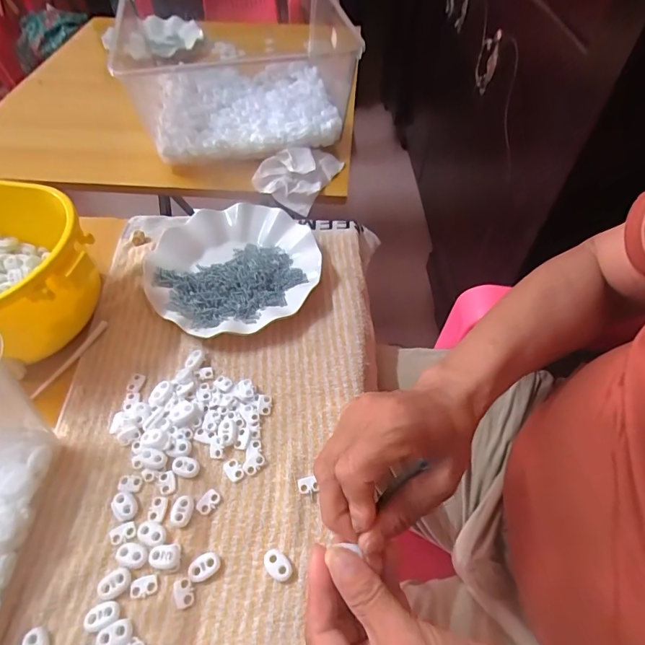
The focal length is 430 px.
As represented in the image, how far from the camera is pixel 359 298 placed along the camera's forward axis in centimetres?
46.0

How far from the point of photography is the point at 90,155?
2.063 ft

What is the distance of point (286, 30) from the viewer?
909 mm

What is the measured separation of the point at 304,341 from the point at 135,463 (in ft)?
0.597

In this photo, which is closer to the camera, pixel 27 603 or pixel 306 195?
pixel 27 603

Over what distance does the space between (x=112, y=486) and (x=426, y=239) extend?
159.6 centimetres

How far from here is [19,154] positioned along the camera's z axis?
615 millimetres

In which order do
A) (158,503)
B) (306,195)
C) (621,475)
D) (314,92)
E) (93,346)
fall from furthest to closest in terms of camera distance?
(314,92)
(306,195)
(93,346)
(158,503)
(621,475)

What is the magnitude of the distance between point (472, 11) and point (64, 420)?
1.082 m

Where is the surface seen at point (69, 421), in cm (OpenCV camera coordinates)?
(-22.1, 8.7, 37.1)

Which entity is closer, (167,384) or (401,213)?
(167,384)

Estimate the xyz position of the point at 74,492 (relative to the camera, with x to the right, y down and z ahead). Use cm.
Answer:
(-19.6, 13.5, 33.7)

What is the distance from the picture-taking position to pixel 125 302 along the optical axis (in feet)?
1.489

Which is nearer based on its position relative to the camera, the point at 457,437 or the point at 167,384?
the point at 457,437

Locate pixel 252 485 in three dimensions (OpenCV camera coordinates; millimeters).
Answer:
(-56, 131, 341)

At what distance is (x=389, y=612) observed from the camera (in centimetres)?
22.3

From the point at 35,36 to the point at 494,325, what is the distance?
169.2 cm

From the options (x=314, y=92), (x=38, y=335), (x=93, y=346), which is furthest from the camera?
(x=314, y=92)

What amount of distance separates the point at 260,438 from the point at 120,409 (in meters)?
0.129

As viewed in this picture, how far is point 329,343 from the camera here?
0.423 meters

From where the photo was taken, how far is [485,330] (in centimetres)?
35.1

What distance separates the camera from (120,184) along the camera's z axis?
0.594 meters

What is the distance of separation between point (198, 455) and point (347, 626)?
172mm
